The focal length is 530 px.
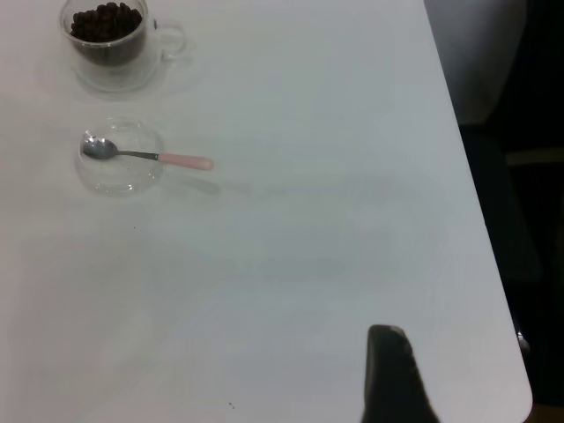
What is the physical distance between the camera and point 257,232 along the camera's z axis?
19.77 inches

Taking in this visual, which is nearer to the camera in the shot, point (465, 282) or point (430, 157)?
point (465, 282)

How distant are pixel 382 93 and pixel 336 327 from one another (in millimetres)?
269

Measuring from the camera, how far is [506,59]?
0.909 meters

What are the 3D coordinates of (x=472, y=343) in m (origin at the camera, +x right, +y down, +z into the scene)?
(0.166, 0.108, 0.459)

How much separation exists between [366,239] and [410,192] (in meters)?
0.070

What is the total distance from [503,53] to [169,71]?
1.958ft

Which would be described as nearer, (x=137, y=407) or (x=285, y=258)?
(x=137, y=407)

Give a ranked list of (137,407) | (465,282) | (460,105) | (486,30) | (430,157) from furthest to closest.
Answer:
(460,105)
(486,30)
(430,157)
(465,282)
(137,407)

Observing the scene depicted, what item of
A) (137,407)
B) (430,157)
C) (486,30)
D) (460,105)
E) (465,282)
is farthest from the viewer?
(460,105)

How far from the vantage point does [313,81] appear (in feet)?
1.943

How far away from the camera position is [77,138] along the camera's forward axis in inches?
21.42

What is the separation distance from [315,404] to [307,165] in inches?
9.02

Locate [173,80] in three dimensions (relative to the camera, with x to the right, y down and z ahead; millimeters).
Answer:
(-113, -148, 585)

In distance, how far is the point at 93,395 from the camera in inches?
16.84

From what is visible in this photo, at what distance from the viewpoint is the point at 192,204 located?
51.3 cm

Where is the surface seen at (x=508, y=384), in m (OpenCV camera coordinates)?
(0.189, 0.138, 0.444)

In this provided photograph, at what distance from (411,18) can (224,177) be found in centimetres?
31.2

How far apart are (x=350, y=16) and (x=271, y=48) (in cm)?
10.8

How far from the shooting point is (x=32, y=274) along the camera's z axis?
47.4 centimetres

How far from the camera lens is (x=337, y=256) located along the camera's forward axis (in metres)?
0.493

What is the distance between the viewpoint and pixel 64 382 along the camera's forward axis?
432 millimetres

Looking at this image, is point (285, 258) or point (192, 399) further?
point (285, 258)
